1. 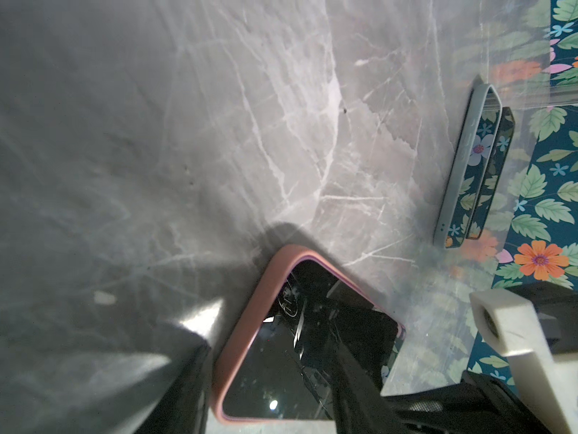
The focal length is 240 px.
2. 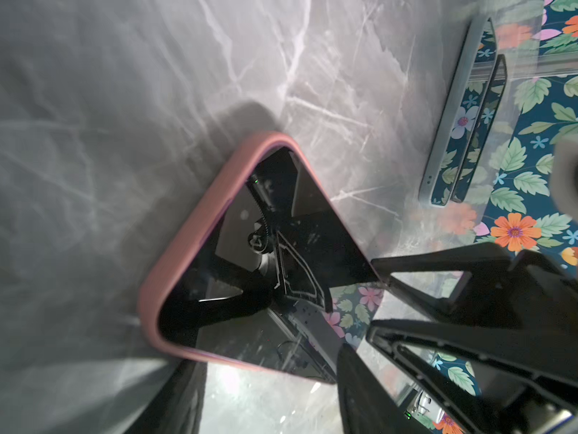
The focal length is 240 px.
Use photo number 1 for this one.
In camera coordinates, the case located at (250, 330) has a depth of 9.5 cm.
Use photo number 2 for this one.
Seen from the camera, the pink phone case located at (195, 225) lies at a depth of 7.2 cm.
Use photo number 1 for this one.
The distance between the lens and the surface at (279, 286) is 10.0 cm.
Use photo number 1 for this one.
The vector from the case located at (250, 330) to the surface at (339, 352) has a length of 3.5 cm.
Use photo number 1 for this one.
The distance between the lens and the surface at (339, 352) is 8.9 cm.
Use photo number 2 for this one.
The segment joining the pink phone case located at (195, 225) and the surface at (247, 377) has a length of 8.7 cm.
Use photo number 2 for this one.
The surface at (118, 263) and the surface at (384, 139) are 15.3 cm apart.
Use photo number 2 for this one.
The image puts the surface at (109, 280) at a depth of 6.4 cm.
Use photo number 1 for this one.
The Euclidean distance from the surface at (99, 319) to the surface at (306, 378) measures 9.7 cm.
